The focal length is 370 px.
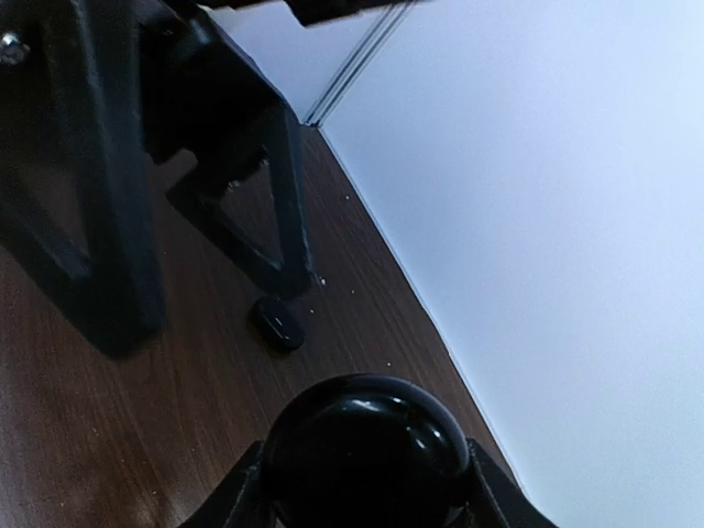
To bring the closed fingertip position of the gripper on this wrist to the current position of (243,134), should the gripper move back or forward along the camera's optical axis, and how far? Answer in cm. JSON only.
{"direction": "forward", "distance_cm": 5.5}

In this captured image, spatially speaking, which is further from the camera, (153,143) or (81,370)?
(81,370)

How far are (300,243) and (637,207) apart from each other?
18.67 inches

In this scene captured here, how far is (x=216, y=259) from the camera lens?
0.405 metres

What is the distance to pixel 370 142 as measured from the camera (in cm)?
70.0

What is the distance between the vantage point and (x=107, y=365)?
0.262 metres

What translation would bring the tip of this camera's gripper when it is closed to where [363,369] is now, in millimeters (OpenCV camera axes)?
(6, 76, 350)

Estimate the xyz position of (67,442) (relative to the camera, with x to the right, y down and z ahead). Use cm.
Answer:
(-22.4, 14.0, 20.4)

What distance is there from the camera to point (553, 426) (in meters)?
0.474

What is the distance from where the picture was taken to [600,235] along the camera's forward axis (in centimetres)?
43.6

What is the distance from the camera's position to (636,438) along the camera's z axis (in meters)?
0.386

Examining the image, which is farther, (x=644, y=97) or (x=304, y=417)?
(x=644, y=97)

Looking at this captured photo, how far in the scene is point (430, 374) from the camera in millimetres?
511

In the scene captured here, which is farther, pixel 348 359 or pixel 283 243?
pixel 348 359

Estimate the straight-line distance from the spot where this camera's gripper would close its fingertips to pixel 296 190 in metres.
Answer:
0.100

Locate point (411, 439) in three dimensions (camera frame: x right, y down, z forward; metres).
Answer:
(0.012, 0.038, 0.073)

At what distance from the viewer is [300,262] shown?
0.469ft

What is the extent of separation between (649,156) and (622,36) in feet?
0.608

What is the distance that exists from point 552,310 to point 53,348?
1.941ft

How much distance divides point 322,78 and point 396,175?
277 mm

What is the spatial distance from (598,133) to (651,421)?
41.1 cm

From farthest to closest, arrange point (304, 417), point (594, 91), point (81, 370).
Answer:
point (594, 91), point (81, 370), point (304, 417)

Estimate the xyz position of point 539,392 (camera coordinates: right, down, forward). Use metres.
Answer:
(0.274, 0.196, 0.493)

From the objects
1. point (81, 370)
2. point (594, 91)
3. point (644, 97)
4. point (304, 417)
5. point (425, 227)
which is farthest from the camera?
point (425, 227)

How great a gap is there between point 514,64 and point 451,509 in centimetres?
60.8

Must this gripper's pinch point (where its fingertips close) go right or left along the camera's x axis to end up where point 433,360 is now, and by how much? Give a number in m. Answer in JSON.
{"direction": "right", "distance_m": 0.112}

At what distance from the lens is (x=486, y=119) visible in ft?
1.772
